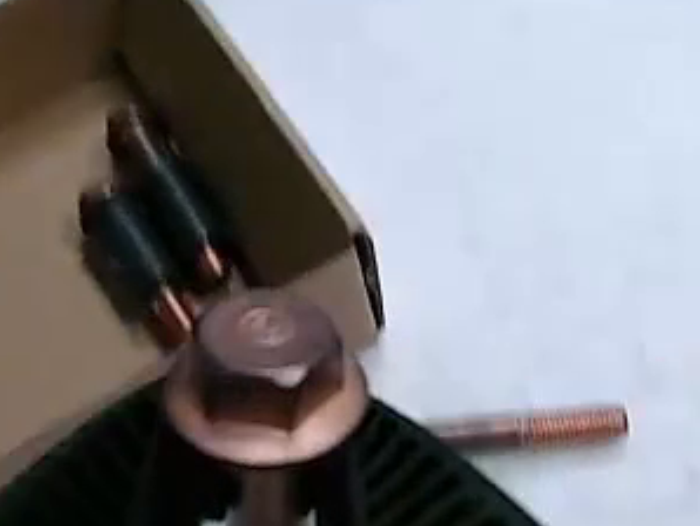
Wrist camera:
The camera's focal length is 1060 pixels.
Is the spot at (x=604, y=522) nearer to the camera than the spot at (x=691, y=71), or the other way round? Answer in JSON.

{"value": "spot at (x=604, y=522)"}

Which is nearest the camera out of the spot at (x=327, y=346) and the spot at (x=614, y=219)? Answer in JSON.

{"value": "spot at (x=327, y=346)"}

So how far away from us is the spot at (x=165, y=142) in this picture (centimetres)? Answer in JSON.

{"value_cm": 36.0}

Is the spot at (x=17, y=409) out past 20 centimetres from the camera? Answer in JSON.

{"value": true}

